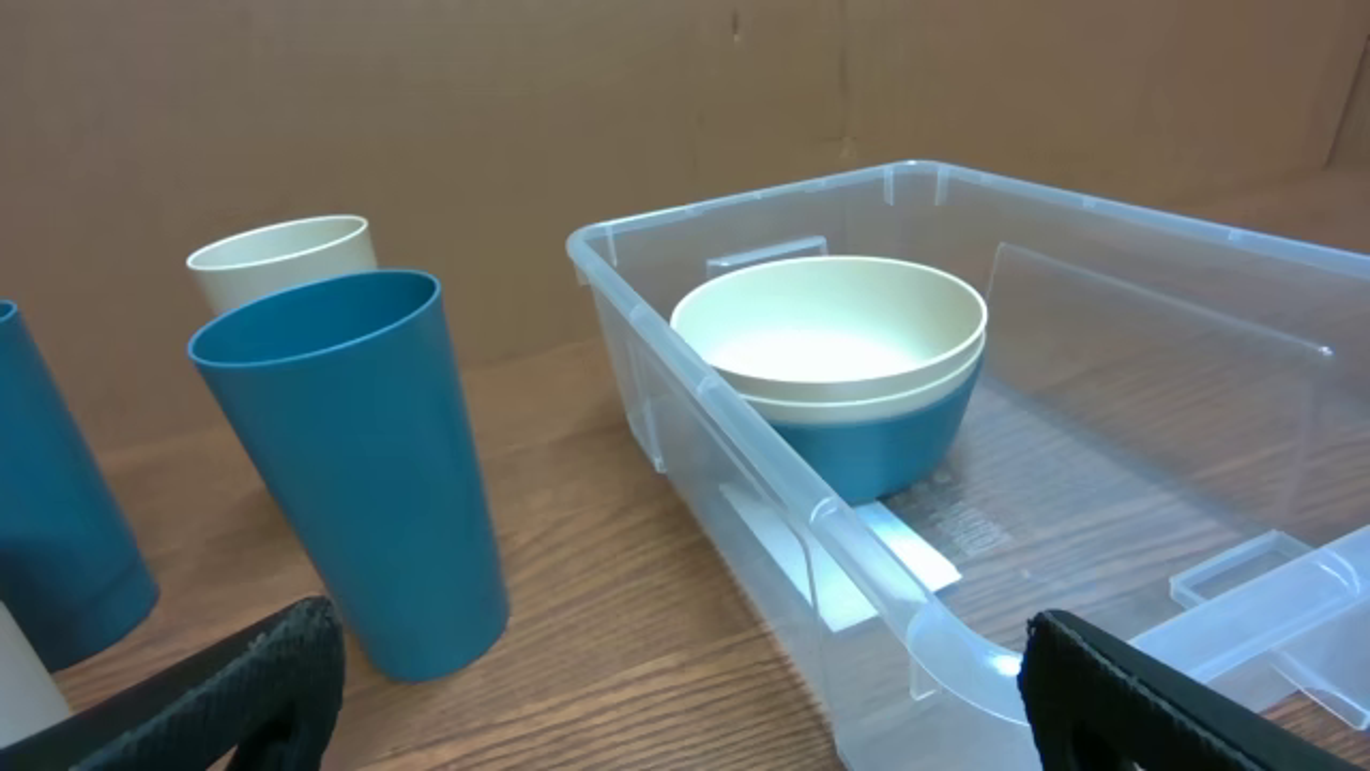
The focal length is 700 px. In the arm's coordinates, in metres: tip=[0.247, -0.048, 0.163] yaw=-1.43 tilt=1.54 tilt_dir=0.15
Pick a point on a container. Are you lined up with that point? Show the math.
Container: pixel (1139, 500)
Spot straight below the gripper: below the image
Offset right in the image: about 0.221 m
Offset up in the image: about 0.223 m
Image right, in the arm's axes = (cos(yaw), sin(yaw)) = (cos(-1.43), sin(-1.43)) = (0.140, -0.990)
Image up, in the arm's axes = (-sin(yaw), cos(yaw)) = (0.990, 0.140)
Move = offset right * image right + offset up * image up = 0.221 * (0.140, -0.990) + 0.223 * (0.990, 0.140) = (0.252, -0.188) m
Target = tip + move = (0.247, -0.048) + (0.252, -0.188) = (0.499, -0.236) m
Distance to move = sqrt(0.252^2 + (-0.188)^2) = 0.314 m
Lined up (within 0.02 m)? 0.314 >= 0.02, so no
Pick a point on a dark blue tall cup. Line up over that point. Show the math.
Dark blue tall cup: pixel (326, 365)
Spot straight below the gripper: below the image
Offset right in the image: about -0.122 m
Offset up in the image: about 0.137 m
Image right, in the arm's axes = (cos(yaw), sin(yaw)) = (cos(-1.43), sin(-1.43)) = (0.140, -0.990)
Image up, in the arm's axes = (-sin(yaw), cos(yaw)) = (0.990, 0.140)
Move = offset right * image right + offset up * image up = -0.122 * (0.140, -0.990) + 0.137 * (0.990, 0.140) = (0.119, 0.140) m
Target = tip + move = (0.247, -0.048) + (0.119, 0.140) = (0.366, 0.092) m
Distance to move = sqrt(0.119^2 + 0.140^2) = 0.184 m
Lined up to begin with (within 0.02 m)? 0.184 >= 0.02, so no
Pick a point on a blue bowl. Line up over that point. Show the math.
Blue bowl: pixel (872, 457)
Spot straight below the gripper: below the image
Offset right in the image: about 0.078 m
Offset up in the image: about 0.216 m
Image right, in the arm's axes = (cos(yaw), sin(yaw)) = (cos(-1.43), sin(-1.43)) = (0.140, -0.990)
Image up, in the arm's axes = (-sin(yaw), cos(yaw)) = (0.990, 0.140)
Move = offset right * image right + offset up * image up = 0.078 * (0.140, -0.990) + 0.216 * (0.990, 0.140) = (0.225, -0.047) m
Target = tip + move = (0.247, -0.048) + (0.225, -0.047) = (0.472, -0.095) m
Distance to move = sqrt(0.225^2 + (-0.047)^2) = 0.230 m
Lined up to begin with (within 0.02 m)? 0.230 >= 0.02, so no
